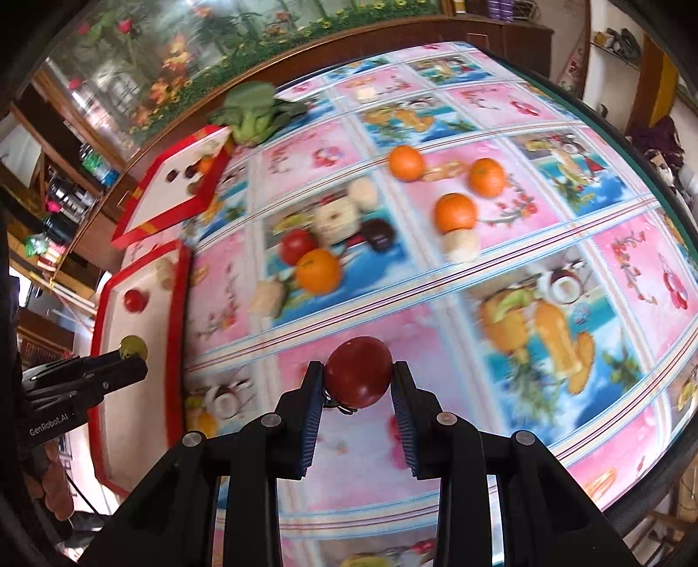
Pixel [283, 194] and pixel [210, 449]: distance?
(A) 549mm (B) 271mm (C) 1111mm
(B) 271mm
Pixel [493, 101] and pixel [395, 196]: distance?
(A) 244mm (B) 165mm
(A) 244mm
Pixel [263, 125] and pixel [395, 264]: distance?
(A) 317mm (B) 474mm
(A) 317mm
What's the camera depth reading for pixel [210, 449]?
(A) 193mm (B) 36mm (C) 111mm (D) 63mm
(D) 63mm
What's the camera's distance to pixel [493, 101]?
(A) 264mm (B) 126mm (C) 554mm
(A) 264mm
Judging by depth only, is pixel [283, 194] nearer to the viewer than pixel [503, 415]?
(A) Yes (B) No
(B) No
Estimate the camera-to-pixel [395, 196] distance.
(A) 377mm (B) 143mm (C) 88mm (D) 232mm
(D) 232mm
